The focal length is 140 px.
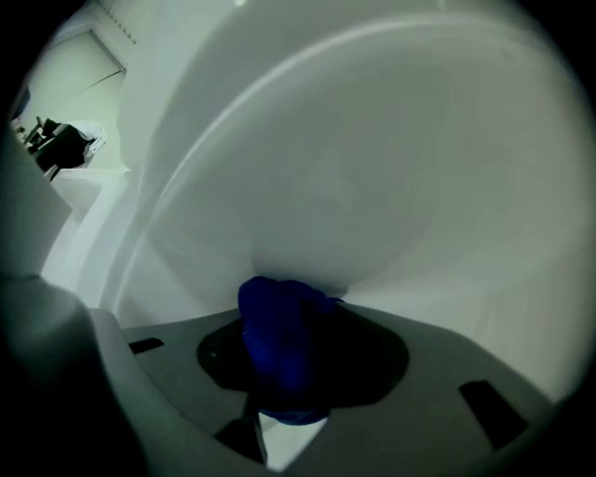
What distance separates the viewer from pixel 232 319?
0.07 m

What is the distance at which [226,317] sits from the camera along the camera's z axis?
7.2 cm

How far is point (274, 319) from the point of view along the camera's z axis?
66mm

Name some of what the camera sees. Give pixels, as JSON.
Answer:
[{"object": "blue cloth", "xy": [279, 352]}, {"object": "cabinet", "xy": [372, 186]}]

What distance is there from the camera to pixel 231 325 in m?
0.06
